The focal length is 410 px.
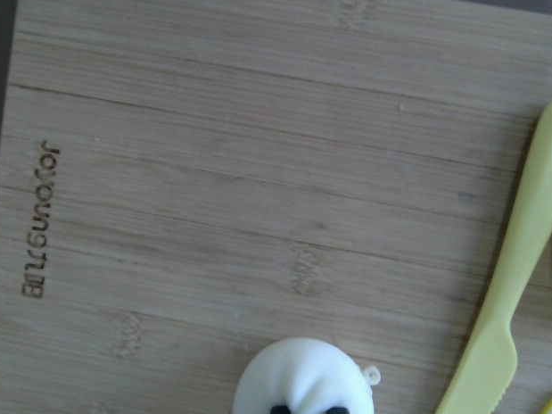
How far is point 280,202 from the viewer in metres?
0.178

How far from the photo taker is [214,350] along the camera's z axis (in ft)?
0.603

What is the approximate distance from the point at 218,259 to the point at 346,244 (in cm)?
5.6

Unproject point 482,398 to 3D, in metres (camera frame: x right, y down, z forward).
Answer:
(0.087, 0.080, 0.173)

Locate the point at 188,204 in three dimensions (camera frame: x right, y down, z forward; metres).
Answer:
(-0.038, -0.001, 0.180)

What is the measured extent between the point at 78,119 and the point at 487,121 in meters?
0.174

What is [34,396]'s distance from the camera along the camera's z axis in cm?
19.1

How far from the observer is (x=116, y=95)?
178 mm

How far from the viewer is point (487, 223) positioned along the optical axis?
0.568 feet

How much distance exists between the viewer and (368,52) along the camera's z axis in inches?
6.74

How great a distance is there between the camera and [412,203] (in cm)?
17.5

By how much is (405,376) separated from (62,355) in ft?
0.506

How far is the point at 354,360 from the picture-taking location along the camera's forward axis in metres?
0.181

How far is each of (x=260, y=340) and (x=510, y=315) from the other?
0.343 ft

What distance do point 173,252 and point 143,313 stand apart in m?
0.031

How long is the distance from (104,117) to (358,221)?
4.68 inches

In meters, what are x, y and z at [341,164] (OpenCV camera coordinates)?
(0.028, -0.018, 0.175)

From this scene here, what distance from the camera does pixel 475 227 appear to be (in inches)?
6.83
